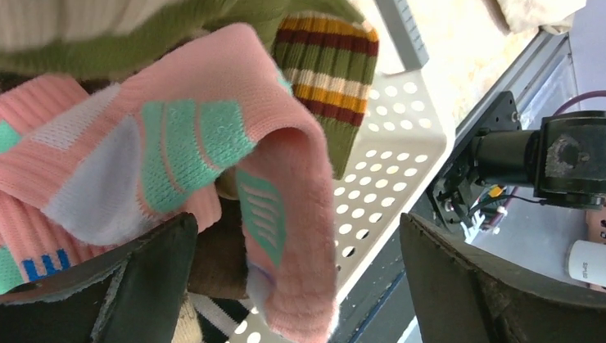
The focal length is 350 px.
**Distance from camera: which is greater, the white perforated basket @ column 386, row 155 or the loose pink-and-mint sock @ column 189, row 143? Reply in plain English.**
Of the white perforated basket @ column 386, row 155 and the loose pink-and-mint sock @ column 189, row 143, the more distant from the viewpoint is the white perforated basket.

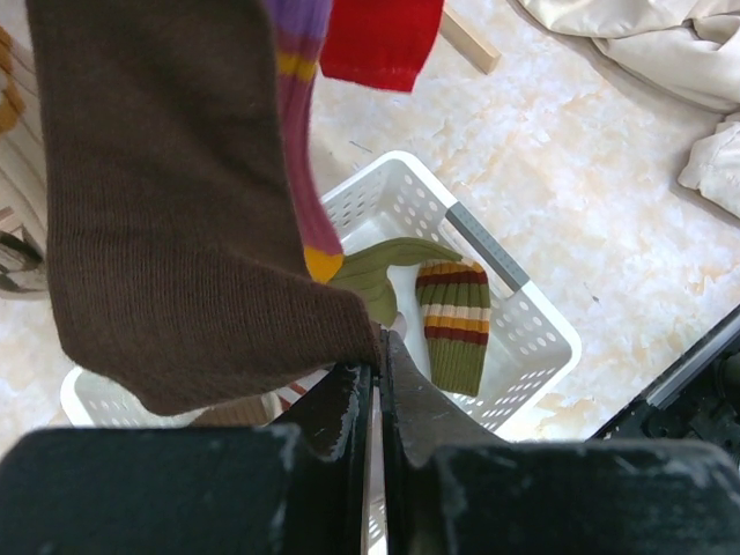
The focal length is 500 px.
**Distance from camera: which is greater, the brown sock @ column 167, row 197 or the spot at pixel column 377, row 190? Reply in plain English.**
Of the brown sock @ column 167, row 197 and the spot at pixel column 377, row 190, the more distant from the viewpoint is the spot at pixel column 377, row 190.

